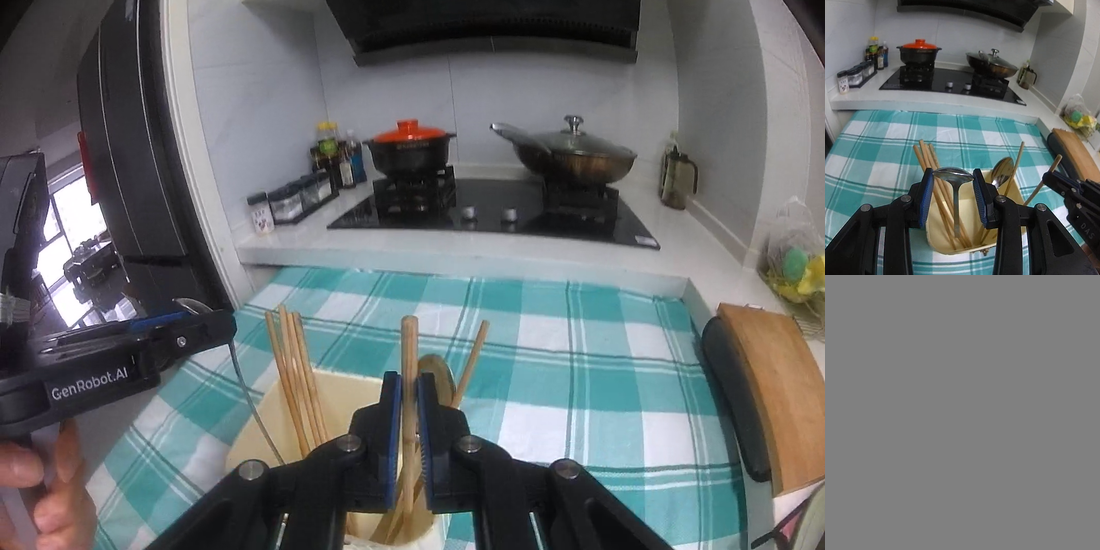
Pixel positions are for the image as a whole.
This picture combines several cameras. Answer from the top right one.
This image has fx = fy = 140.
how far apart the point at (852, 176) and the ladle seen at (953, 175) 32.9 cm
How far does the ladle seen at (953, 175) lie from the point of view of this shot? 11.5 cm
Could you check which is nearer to the camera, the point at (917, 94) or the point at (962, 255)? the point at (962, 255)
